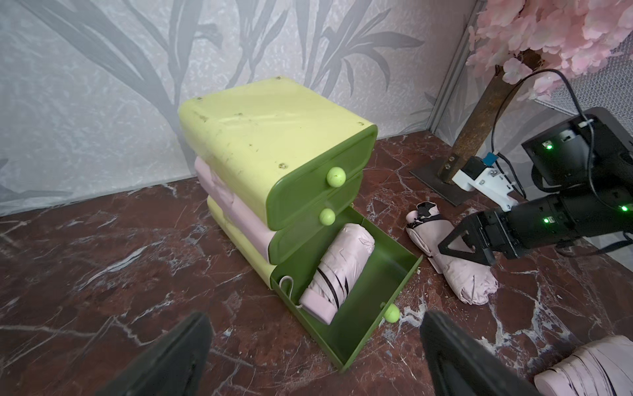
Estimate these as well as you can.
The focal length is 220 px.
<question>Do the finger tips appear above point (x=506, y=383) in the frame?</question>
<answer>Yes.</answer>
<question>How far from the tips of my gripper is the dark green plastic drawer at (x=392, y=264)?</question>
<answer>0.335 meters.</answer>
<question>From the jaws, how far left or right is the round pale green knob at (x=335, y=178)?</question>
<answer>Right 0.024 meters.</answer>
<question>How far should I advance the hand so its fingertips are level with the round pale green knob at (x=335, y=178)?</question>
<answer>0.185 meters.</answer>
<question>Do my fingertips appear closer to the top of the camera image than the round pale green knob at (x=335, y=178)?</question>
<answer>No.</answer>
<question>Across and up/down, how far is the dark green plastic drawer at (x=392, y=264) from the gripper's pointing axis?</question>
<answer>Right 0.138 meters, then down 0.191 meters.</answer>
